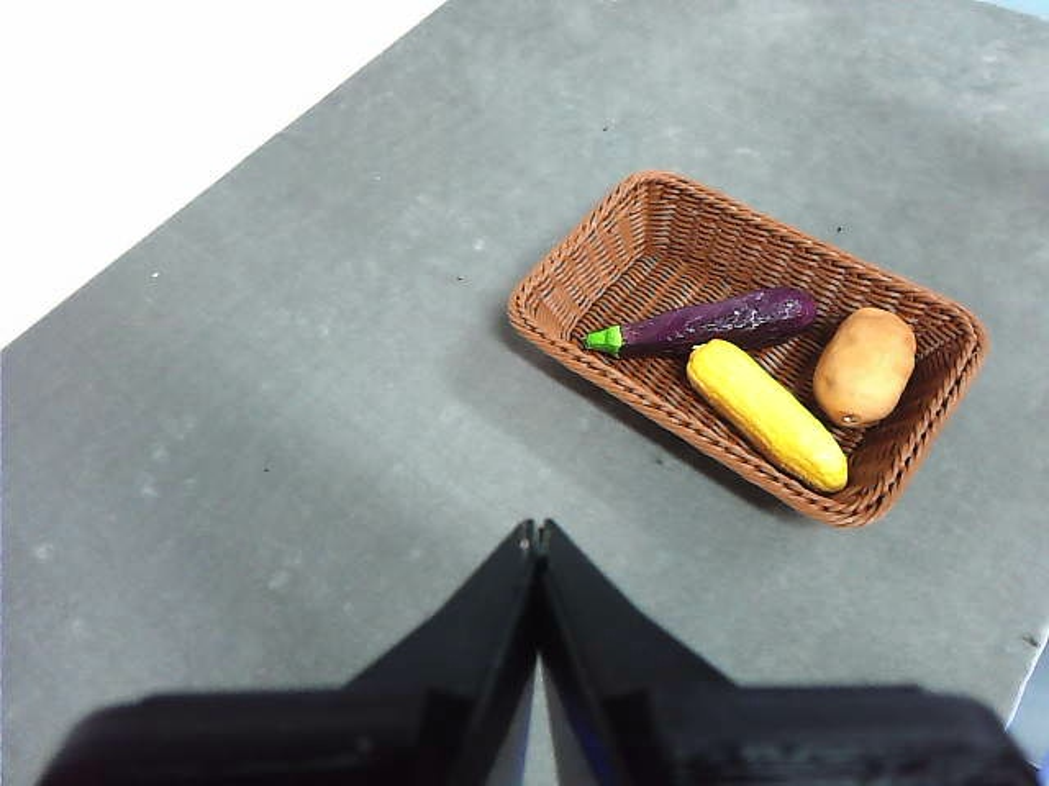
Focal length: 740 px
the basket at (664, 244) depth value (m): 0.631
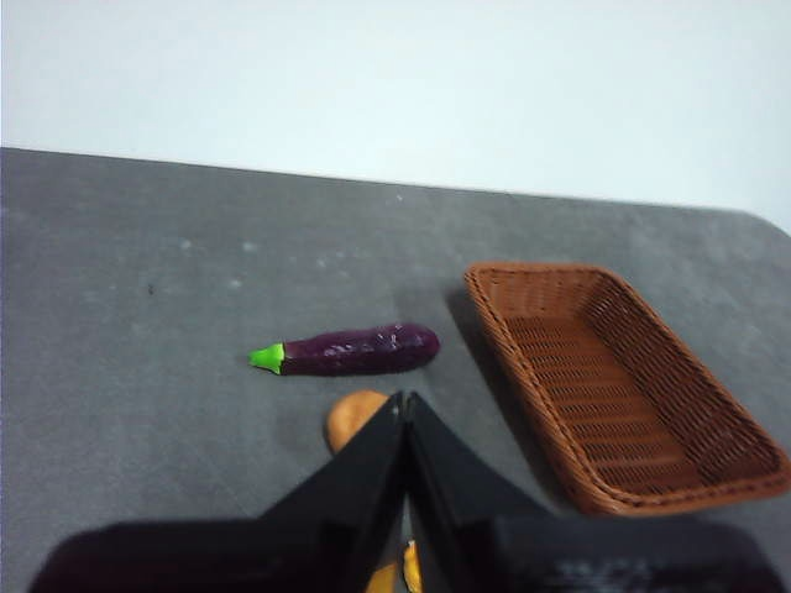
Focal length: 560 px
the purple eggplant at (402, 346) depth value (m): 0.504
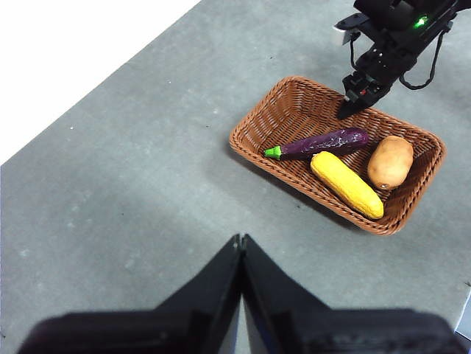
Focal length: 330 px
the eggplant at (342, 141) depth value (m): 0.537
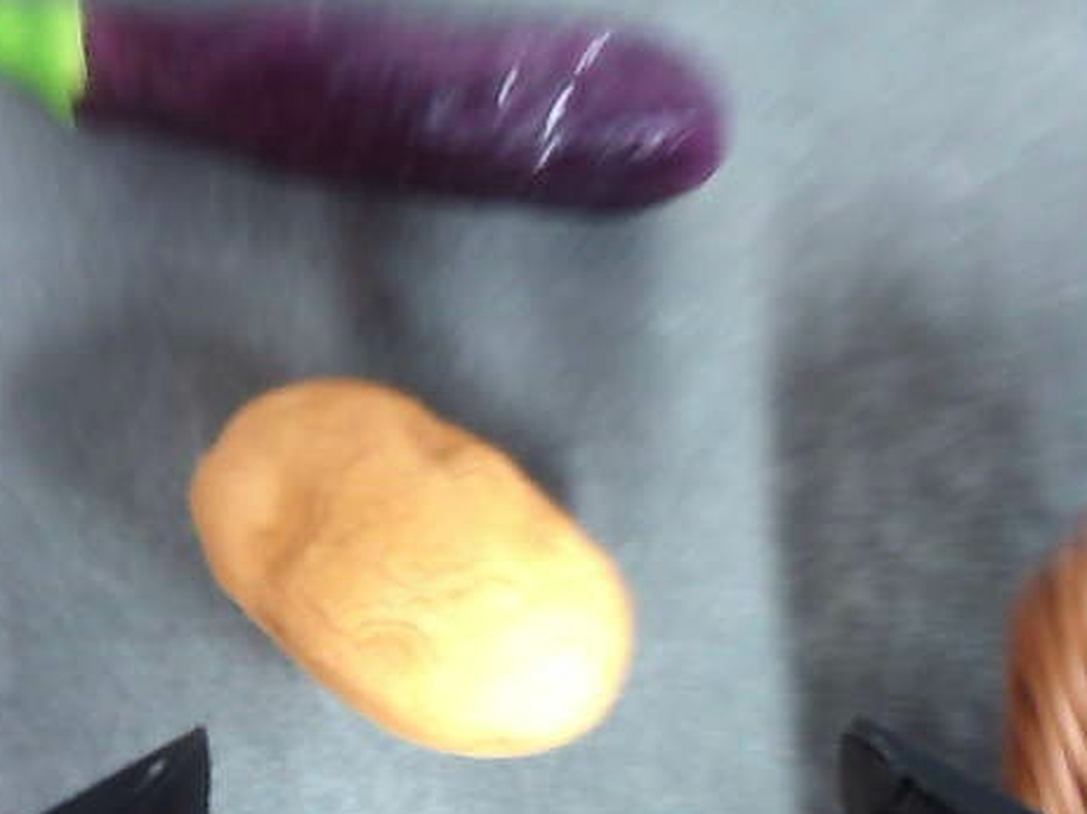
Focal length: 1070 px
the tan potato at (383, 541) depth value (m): 0.204
